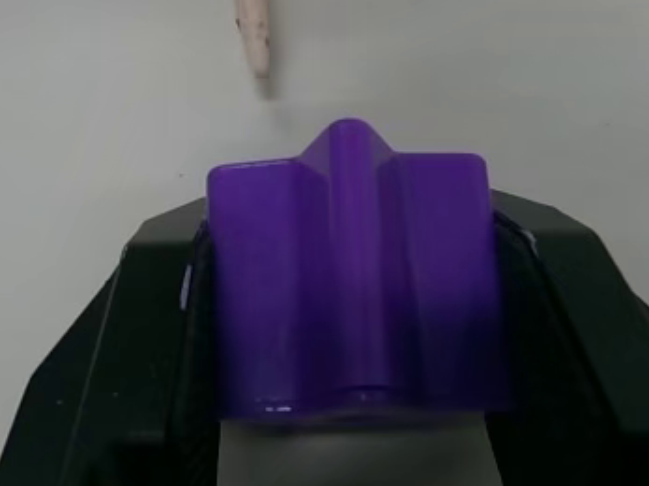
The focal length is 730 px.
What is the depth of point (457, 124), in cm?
11.2
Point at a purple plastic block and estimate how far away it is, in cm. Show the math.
Pixel: (358, 309)
Endpoints: (345, 120), (366, 413)
Span in the image = sqrt((366 - 345)^2 + (413 - 120)^2) = 294 px
Actual span ≈ 3.1 cm
Distance = focal length * actual span / span in the image = 730 * 3.1 / 294 = 7.7 cm
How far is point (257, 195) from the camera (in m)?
0.082
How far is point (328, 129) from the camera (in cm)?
8.2
